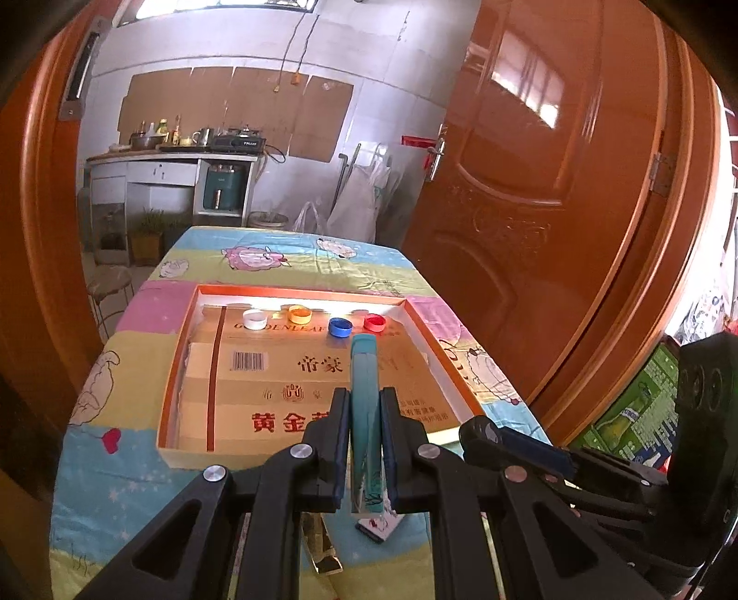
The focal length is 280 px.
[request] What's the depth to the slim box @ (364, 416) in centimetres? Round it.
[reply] 11
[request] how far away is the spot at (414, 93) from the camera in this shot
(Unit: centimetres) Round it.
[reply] 166
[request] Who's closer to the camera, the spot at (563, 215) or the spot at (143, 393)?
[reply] spot at (143, 393)
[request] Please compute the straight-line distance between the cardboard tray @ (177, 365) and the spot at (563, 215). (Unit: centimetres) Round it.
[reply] 75
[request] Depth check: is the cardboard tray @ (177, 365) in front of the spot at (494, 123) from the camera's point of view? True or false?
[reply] true
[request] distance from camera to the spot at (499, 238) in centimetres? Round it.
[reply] 71
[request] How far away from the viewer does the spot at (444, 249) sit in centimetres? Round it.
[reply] 94
